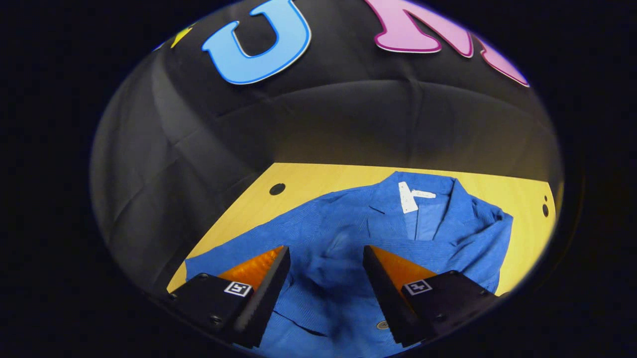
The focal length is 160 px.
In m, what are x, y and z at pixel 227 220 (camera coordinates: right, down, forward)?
(-0.274, 0.125, 0.403)

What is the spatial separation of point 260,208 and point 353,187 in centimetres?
25.4

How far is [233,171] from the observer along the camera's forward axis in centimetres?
63.2

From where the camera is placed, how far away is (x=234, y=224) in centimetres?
37.8

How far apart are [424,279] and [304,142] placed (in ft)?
1.445

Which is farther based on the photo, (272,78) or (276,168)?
(276,168)

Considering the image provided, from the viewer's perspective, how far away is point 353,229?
26.7 cm

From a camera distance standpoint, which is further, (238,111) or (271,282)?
(238,111)

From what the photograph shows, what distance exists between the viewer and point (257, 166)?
2.023 ft

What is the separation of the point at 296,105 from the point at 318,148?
0.514 feet

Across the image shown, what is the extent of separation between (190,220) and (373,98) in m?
1.006

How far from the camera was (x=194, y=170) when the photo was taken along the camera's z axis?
52.6cm

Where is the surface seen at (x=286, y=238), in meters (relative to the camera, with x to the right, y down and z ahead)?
(-0.067, 0.126, 0.295)

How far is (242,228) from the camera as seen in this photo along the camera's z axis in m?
0.360

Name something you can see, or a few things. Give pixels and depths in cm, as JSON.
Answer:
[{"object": "yellow wooden table", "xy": [308, 181], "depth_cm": 45.0}, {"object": "white tag", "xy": [408, 196], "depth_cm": 29.5}, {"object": "blue jacket", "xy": [348, 233], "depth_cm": 26.1}]

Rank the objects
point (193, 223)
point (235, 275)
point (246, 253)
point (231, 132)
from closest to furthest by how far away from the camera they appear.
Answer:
point (235, 275)
point (246, 253)
point (231, 132)
point (193, 223)

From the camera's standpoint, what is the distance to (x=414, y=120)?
0.260 m

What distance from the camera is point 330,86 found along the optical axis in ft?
0.876
